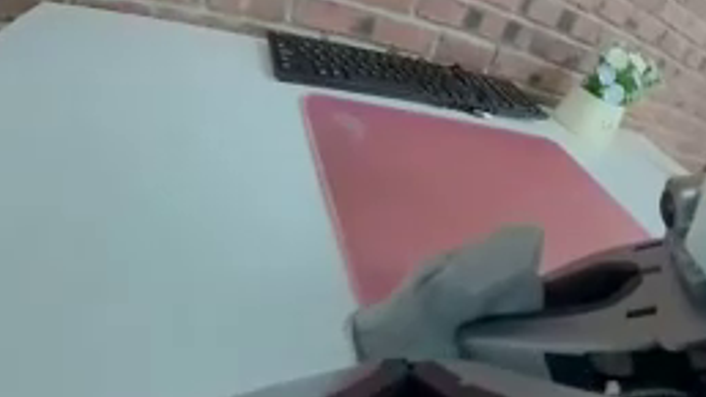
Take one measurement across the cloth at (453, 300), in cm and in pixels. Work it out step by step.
Actual size ≈ 3.7 cm
Endpoints: (429, 259), (468, 325)
Size in pixels = √((468 − 429)² + (325 − 259)²) = 77 px
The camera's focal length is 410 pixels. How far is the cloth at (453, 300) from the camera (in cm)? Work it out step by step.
Distance = focal length × actual size / size in pixels = 410 × 3.7 / 77 = 19.7 cm
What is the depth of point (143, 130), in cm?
29.6
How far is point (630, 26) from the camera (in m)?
0.791
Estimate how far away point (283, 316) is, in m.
0.211
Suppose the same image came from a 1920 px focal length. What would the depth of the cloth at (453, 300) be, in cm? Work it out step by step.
Distance = focal length × actual size / size in pixels = 1920 × 3.7 / 77 = 92.3 cm
